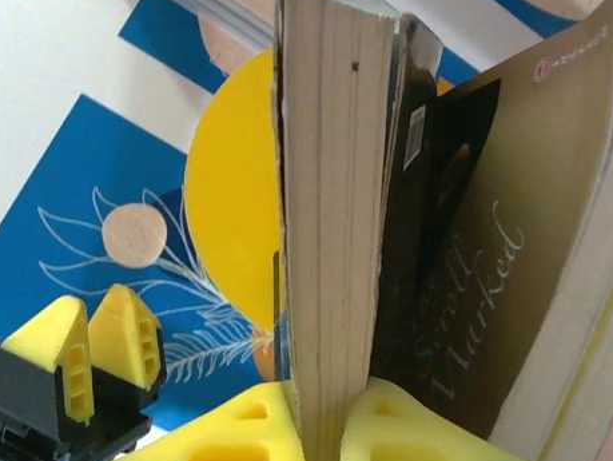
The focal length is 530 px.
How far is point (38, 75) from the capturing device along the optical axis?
2.639ft

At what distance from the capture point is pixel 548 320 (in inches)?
4.99

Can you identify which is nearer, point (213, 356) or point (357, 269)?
point (357, 269)

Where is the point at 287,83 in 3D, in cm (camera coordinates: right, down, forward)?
(-0.2, -1.8, 6.3)

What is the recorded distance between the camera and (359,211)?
0.242 ft

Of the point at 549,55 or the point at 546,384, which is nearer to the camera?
the point at 546,384

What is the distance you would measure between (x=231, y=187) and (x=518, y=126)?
0.596 feet

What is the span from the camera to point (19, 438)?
27.4 cm

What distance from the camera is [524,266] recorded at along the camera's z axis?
14.2cm

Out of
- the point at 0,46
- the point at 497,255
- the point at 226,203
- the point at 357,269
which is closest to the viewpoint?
the point at 357,269

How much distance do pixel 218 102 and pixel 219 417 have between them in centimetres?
25.7

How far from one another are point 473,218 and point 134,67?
0.783 meters

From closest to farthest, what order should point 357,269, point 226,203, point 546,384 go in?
point 357,269 → point 546,384 → point 226,203

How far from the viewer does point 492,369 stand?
135 millimetres

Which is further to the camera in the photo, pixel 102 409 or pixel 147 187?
pixel 147 187

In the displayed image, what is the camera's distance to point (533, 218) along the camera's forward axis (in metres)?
0.147

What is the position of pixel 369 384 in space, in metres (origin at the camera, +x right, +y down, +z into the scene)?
(0.010, 0.025, 0.087)

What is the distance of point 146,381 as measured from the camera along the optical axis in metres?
0.322

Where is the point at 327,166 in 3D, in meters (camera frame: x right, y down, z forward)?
(0.003, -0.008, 0.069)

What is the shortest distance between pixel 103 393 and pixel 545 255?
0.286m

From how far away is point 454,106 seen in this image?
8.79 inches

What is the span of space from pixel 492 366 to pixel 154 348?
0.800 feet

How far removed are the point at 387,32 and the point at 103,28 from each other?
874 millimetres
